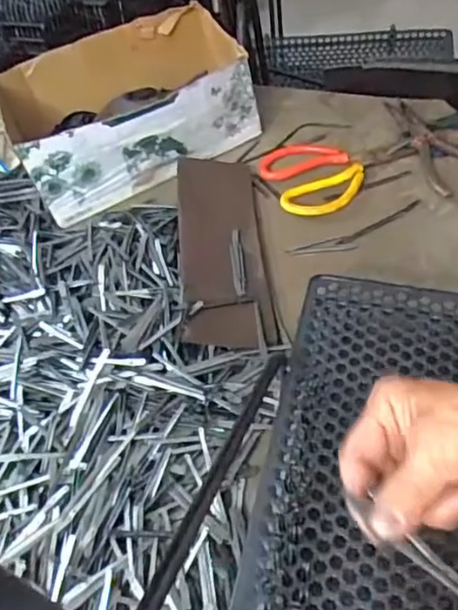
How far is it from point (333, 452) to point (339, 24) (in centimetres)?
249.4

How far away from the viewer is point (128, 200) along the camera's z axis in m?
0.714

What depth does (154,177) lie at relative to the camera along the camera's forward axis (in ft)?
2.311

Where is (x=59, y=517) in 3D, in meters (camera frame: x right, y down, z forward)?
(-0.128, 0.159, 0.452)

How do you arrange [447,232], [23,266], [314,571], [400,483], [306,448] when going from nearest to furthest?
[400,483]
[314,571]
[306,448]
[447,232]
[23,266]

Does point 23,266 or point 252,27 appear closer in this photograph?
point 23,266

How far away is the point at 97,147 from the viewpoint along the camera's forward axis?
25.44 inches

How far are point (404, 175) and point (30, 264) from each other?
0.430 m

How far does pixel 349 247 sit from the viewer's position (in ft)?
1.961

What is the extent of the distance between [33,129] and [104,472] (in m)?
0.522

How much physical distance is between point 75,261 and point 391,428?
416 mm

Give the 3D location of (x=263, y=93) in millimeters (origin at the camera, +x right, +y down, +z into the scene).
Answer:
(49, -300, 816)

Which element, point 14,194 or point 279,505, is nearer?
point 279,505

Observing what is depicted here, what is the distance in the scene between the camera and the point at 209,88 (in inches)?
25.70

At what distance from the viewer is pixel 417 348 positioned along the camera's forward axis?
1.425 feet

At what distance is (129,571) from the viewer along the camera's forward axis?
1.394 feet

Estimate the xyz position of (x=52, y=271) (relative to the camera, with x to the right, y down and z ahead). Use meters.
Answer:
(-0.191, -0.036, 0.633)

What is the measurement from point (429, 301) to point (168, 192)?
38.6 centimetres

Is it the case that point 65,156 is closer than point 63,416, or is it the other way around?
point 63,416

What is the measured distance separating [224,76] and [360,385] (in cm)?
40.0

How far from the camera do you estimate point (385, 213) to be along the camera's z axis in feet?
2.024

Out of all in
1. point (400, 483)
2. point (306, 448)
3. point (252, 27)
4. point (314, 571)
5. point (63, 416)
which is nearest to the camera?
point (400, 483)

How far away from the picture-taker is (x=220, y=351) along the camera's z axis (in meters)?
0.532
